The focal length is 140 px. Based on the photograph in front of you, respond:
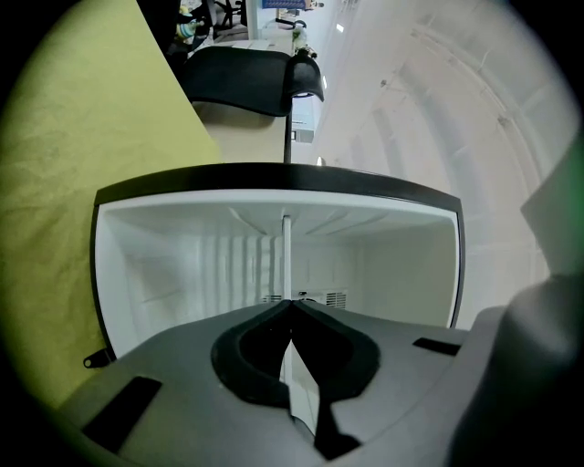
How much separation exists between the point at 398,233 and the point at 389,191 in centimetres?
14.1

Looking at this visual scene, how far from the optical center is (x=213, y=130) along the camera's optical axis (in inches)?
18.45

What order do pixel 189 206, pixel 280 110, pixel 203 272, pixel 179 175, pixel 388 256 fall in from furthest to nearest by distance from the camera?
1. pixel 280 110
2. pixel 203 272
3. pixel 388 256
4. pixel 189 206
5. pixel 179 175

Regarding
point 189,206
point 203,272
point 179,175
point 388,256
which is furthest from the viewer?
point 203,272

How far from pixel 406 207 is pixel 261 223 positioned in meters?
0.15

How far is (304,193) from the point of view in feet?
0.30

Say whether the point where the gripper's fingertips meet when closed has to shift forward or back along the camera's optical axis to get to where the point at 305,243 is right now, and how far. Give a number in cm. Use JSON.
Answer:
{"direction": "forward", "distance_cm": 18.8}

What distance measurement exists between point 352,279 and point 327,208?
0.845 feet

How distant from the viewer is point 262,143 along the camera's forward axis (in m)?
0.50

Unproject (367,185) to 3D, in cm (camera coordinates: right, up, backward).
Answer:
(5.7, 3.7, -9.5)

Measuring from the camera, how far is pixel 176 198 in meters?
0.08

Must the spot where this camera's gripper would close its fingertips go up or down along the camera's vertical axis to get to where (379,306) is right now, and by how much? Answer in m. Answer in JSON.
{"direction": "down", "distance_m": 0.095}

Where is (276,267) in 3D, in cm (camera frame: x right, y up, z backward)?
(-3.4, -7.4, -28.8)

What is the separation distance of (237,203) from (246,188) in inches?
0.53

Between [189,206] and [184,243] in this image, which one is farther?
[184,243]

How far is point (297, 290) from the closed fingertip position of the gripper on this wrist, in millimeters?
188

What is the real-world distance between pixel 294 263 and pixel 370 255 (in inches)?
6.62

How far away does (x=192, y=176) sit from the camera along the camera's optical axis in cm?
8.5

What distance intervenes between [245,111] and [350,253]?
2.396 ft

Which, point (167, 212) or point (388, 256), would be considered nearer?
point (167, 212)

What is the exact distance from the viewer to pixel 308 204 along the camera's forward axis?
0.10 m

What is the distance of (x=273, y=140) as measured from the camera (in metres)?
0.51

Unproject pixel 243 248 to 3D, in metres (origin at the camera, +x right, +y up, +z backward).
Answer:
(-0.106, -0.033, -0.284)

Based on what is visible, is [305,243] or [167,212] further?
[305,243]

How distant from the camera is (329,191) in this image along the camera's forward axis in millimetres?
93

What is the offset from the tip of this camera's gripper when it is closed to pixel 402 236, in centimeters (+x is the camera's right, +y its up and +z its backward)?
(17.0, 4.8, -7.8)

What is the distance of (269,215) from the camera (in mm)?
134
